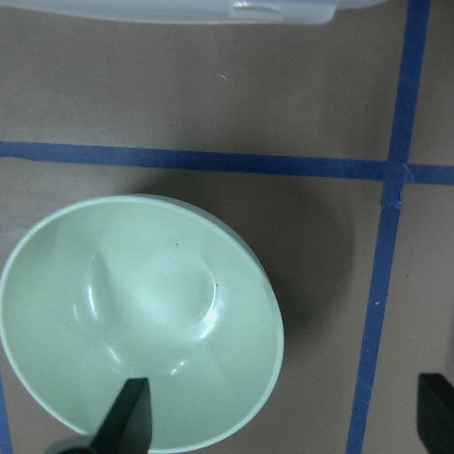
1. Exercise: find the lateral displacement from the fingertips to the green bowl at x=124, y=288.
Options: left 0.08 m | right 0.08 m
left 0.08 m
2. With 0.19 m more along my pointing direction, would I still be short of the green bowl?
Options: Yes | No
No
